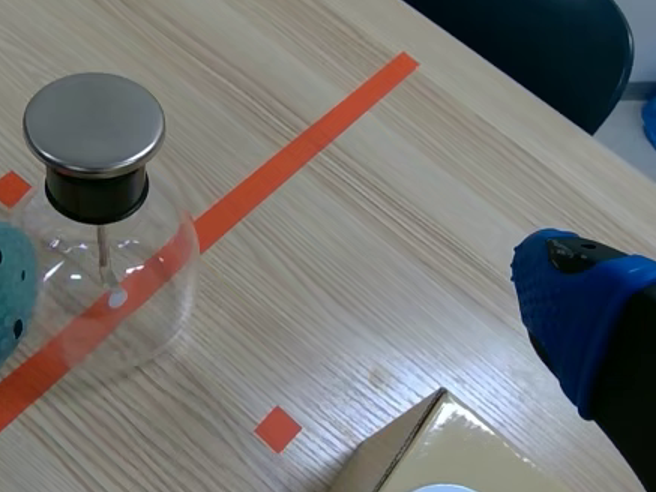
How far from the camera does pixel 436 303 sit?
39.5cm

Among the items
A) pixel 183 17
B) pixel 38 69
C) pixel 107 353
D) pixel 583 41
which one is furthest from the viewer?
pixel 583 41

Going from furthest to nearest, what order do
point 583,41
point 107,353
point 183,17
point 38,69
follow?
point 583,41 → point 183,17 → point 38,69 → point 107,353

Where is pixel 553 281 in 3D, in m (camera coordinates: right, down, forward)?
(0.038, 0.006, 0.099)

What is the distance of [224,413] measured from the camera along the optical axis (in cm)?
32.4

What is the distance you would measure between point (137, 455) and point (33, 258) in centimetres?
22.5

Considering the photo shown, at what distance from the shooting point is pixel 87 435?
0.30 meters

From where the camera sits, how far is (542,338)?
10.4 cm

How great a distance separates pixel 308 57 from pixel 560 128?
0.23 m

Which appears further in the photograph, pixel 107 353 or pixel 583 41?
pixel 583 41

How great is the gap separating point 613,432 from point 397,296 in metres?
0.30

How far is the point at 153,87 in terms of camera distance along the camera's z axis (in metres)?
0.43

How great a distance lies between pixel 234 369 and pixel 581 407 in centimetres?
26.3

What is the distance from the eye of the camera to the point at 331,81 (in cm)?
47.6

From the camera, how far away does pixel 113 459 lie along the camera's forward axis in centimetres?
29.8

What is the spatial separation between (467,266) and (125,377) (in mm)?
238

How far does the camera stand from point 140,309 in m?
0.33

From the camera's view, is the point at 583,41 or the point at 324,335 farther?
the point at 583,41

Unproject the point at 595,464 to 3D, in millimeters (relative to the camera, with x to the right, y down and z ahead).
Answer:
(167, 137, 367)

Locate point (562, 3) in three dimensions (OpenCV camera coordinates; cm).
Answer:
(21.7, -22.5, 53.4)

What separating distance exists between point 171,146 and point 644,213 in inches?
15.40

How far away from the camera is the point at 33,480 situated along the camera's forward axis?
28.4 centimetres

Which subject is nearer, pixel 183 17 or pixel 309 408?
pixel 309 408
